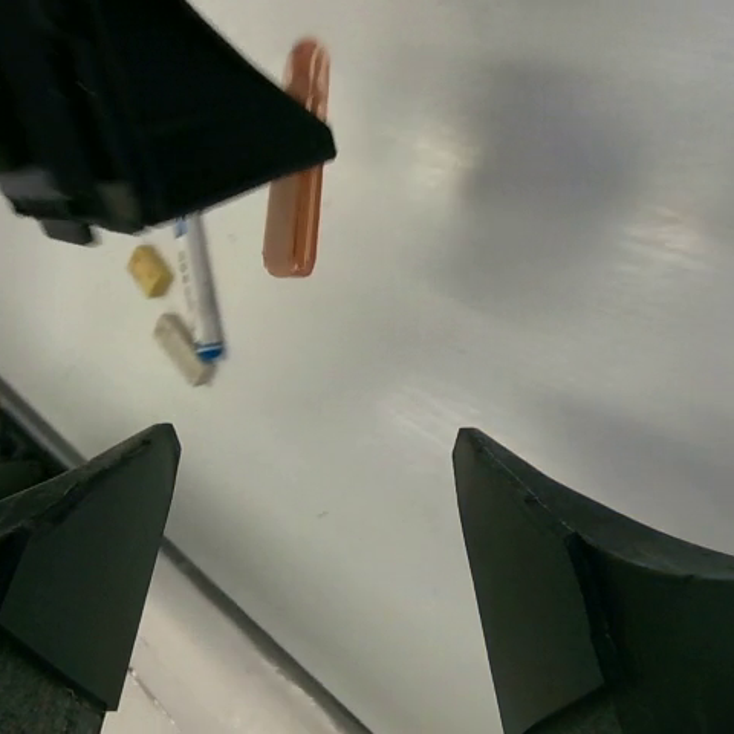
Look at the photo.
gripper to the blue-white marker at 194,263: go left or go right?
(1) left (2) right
1
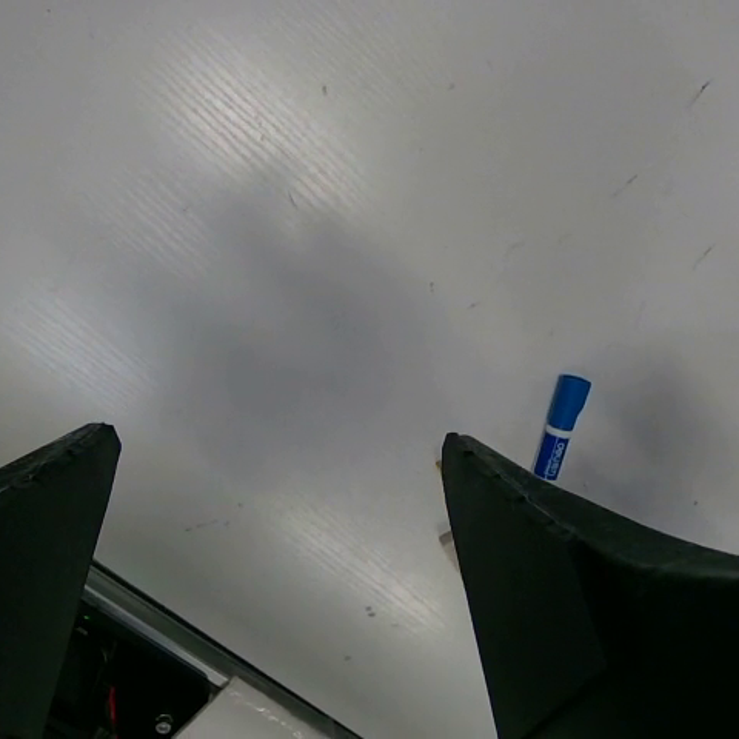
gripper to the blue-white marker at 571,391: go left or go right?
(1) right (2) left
1
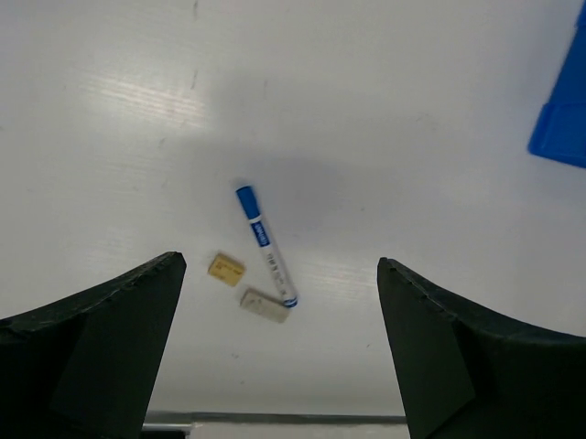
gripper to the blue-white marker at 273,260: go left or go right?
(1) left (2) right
1
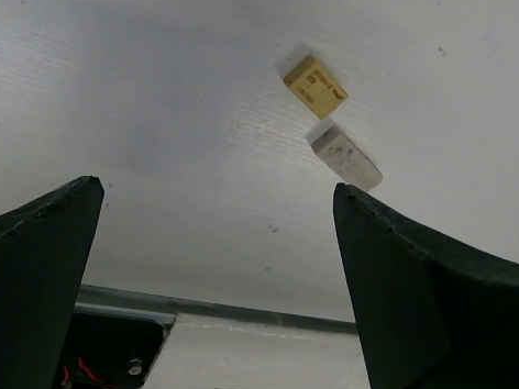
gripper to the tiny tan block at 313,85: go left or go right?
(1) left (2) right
2
